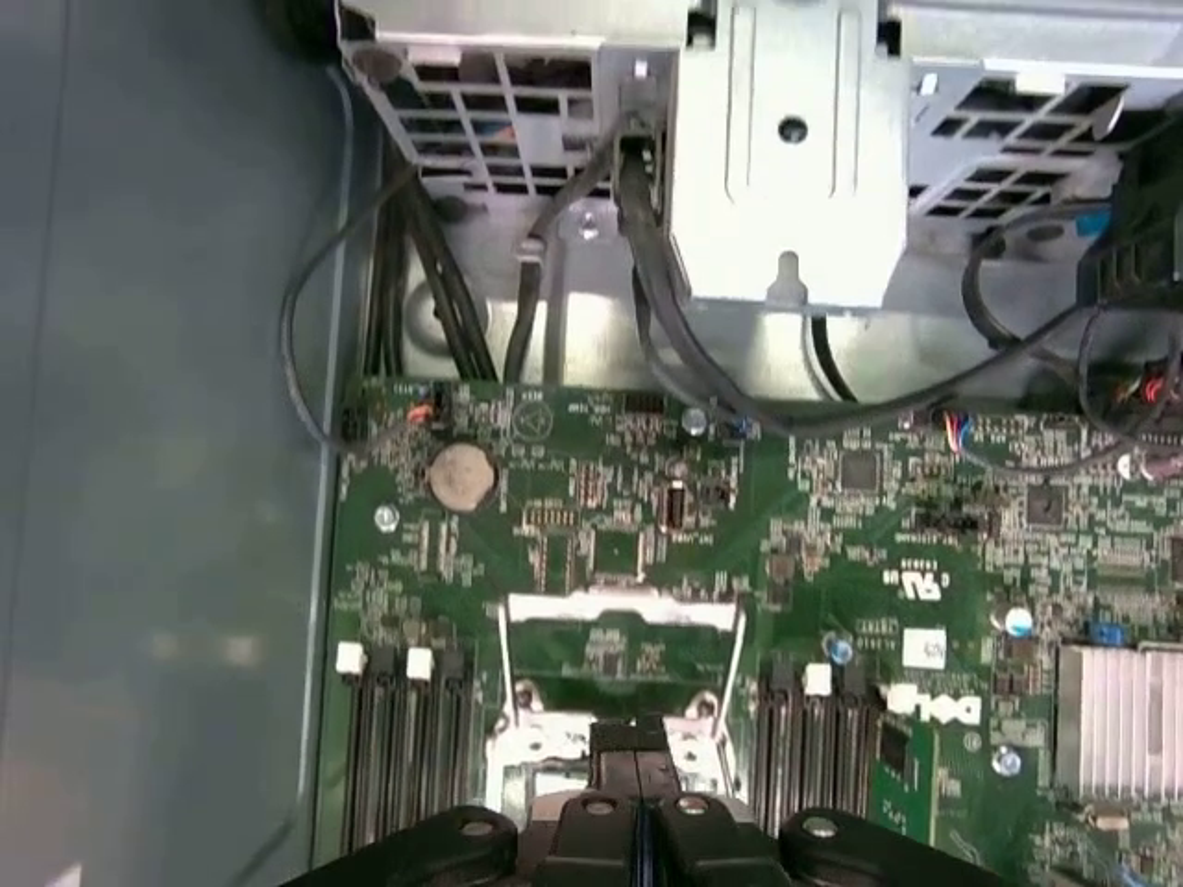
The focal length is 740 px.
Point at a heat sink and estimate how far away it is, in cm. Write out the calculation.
Pixel: (1119, 710)
Edges: (1118, 798), (1122, 648)
Size in pixels = √((1122 − 1118)² + (798 − 648)²) = 150 px
Real size ≈ 4.3 cm
Depth = focal length × real size / size in pixels = 740 × 4.3 / 150 = 21.2 cm
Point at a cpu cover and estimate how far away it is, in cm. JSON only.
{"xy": [627, 603], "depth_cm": 22.7}
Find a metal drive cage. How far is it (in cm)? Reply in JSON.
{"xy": [786, 150], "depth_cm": 14.9}
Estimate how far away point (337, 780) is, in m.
0.22
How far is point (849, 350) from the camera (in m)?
0.24
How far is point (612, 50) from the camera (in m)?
0.16
